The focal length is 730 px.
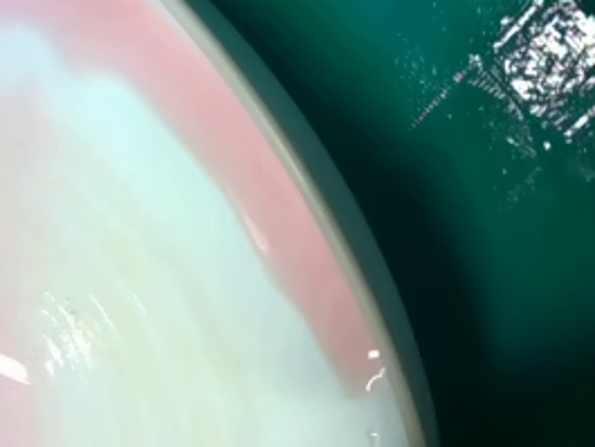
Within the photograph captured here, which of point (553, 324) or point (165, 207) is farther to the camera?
point (165, 207)

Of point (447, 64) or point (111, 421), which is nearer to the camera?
point (447, 64)

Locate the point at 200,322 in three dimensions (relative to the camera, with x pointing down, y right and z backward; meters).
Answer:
(0.015, -0.014, -0.113)

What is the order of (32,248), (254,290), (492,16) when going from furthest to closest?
1. (32,248)
2. (254,290)
3. (492,16)

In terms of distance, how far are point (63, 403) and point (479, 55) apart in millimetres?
92

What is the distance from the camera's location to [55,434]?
0.135m

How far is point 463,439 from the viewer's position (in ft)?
0.323

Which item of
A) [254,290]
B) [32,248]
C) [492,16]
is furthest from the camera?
[32,248]

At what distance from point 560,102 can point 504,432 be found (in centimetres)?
4.5

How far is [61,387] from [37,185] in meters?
0.035

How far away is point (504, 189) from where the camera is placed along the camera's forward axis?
0.286 ft

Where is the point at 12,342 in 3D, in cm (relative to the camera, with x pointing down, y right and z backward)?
(2.1, -4.8, -13.5)

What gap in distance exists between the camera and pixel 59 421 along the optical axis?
5.25 inches

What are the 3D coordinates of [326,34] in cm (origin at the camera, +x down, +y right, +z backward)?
(-2.4, 0.4, -9.4)

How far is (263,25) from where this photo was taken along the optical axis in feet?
0.323

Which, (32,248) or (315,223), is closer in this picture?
(315,223)

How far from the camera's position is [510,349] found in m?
0.091

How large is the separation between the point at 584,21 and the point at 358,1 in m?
0.028

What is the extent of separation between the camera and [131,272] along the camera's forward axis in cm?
11.8

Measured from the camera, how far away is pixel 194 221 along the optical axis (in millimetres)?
110

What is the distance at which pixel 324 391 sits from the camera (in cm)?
10.4
